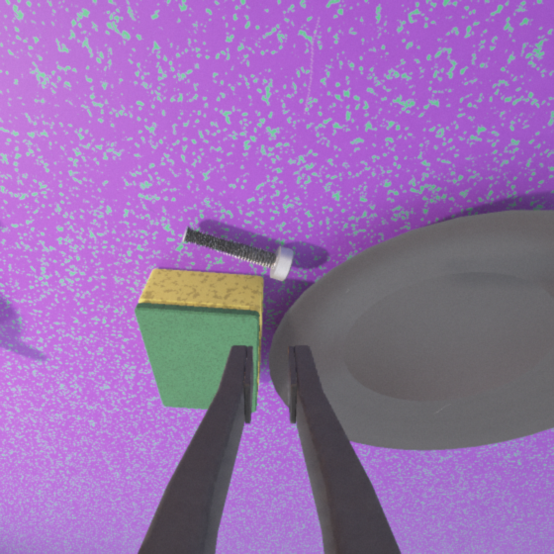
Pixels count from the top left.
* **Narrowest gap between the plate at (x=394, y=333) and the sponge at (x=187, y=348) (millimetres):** 6
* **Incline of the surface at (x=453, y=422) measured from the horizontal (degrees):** 22
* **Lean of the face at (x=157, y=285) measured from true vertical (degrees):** 0
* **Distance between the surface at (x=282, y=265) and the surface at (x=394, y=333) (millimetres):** 106
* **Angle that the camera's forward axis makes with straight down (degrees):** 42
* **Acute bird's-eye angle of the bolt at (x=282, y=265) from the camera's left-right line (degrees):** 20
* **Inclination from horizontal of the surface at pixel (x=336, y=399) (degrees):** 21
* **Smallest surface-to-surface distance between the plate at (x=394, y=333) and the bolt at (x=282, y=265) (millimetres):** 13
